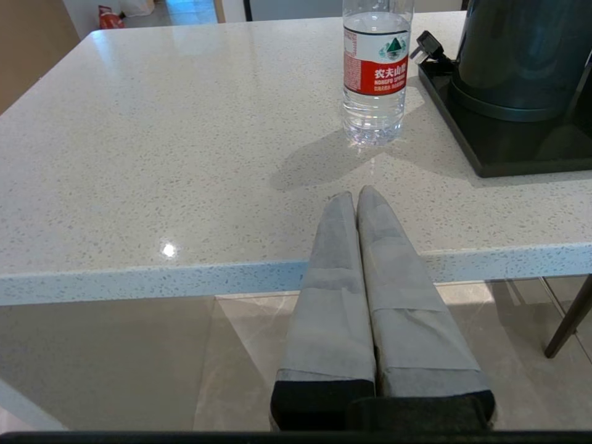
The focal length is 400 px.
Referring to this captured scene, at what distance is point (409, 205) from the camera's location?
0.362 m

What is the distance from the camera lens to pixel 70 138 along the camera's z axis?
1.637ft

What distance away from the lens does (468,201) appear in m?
0.360

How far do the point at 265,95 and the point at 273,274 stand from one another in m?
0.298

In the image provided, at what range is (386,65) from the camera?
1.216ft

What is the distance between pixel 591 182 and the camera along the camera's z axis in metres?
0.366

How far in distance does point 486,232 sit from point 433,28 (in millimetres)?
485

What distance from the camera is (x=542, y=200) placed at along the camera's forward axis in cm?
35.4

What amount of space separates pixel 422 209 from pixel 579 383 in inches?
43.13

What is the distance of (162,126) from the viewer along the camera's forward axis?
1.649ft

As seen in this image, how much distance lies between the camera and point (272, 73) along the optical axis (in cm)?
59.4

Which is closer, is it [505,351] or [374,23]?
[374,23]

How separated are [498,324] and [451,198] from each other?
1052 mm

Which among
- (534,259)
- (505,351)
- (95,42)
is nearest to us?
(534,259)

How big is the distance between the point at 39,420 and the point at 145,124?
0.419m

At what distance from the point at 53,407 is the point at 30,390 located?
64 mm

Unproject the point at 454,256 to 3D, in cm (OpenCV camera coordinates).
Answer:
(12.9, 2.8, 31.9)

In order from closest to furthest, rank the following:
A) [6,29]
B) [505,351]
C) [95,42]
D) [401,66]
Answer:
[401,66] → [95,42] → [505,351] → [6,29]

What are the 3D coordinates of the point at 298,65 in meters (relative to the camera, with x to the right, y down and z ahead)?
(0.005, -0.234, 0.607)

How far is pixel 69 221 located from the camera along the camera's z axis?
0.388 meters

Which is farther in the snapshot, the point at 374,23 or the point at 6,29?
the point at 6,29

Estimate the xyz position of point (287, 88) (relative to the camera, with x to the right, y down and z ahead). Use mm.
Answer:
(-11, -182, 553)

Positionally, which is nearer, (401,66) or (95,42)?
(401,66)
